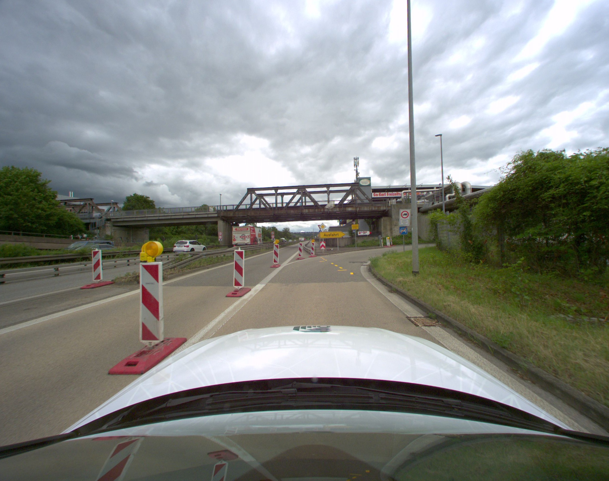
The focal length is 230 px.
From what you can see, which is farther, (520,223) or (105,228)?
(105,228)

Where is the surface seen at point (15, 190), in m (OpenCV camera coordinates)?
(-43.17, -7.06, 33.59)

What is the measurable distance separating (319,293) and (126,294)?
18.5 feet

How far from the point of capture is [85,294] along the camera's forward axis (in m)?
6.86

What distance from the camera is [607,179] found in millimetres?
4637

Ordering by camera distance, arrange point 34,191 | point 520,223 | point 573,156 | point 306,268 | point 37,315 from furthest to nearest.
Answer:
point 34,191, point 306,268, point 520,223, point 573,156, point 37,315

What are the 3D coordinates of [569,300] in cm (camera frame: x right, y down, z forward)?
(582, 135, 509)

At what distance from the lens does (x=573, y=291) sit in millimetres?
5219

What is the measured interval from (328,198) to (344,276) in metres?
34.7

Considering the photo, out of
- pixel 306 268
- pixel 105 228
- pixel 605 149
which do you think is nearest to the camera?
pixel 605 149

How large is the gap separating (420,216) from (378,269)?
100ft

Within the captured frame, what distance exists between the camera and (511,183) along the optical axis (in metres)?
7.23

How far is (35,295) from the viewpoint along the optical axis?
6.87 meters

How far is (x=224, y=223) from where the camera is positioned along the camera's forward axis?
43534 mm

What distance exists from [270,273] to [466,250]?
30.2 ft

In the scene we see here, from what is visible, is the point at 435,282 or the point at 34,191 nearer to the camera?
the point at 435,282

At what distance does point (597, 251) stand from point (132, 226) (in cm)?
6169

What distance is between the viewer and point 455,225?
10812 mm

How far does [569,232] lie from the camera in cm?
593

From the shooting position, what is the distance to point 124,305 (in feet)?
17.9

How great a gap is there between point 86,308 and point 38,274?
421 inches

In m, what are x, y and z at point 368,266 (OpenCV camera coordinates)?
(3.28, 1.48, 12.52)

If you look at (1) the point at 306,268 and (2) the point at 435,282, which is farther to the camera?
(1) the point at 306,268
